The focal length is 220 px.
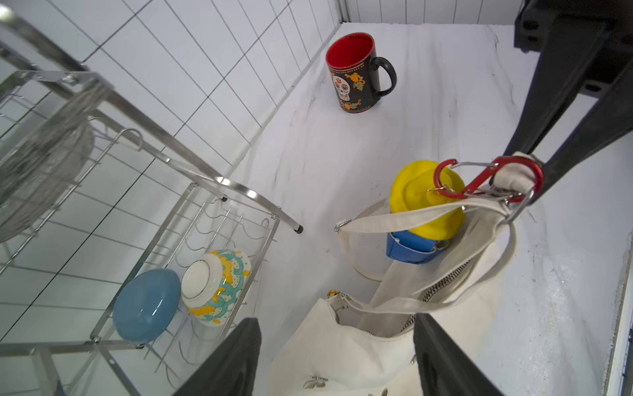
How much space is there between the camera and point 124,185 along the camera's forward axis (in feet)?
1.34

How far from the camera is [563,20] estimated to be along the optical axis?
0.334 feet

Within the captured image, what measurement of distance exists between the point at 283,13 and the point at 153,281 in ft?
2.06

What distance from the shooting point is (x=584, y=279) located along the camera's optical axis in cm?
27.9

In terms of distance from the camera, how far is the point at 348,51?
0.47 metres

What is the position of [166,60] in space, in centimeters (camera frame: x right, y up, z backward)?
(-29.8, 23.9, -41.0)

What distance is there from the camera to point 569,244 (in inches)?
11.72

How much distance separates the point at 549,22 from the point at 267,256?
1.381ft

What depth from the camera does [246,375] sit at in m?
0.08

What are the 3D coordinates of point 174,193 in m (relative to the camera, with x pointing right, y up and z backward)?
(-0.333, 0.011, -0.483)

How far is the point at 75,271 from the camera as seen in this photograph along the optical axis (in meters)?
0.38

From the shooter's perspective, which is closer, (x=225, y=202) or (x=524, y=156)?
(x=524, y=156)

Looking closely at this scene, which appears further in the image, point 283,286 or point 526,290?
point 283,286

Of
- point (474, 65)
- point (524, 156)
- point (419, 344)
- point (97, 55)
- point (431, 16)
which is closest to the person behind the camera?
point (419, 344)

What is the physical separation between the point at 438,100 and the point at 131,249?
26.60 inches

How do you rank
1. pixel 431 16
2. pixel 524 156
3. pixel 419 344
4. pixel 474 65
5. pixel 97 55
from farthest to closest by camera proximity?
pixel 431 16, pixel 474 65, pixel 97 55, pixel 524 156, pixel 419 344

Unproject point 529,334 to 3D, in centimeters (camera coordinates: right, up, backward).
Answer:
(24.8, -15.5, -27.3)

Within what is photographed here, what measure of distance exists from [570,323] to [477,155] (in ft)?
0.80

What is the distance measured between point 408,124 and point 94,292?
0.66 metres

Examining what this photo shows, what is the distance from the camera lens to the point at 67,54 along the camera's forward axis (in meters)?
0.18

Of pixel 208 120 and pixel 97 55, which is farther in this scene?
pixel 208 120

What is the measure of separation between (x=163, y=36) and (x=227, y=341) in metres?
0.52

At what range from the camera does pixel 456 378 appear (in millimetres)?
60
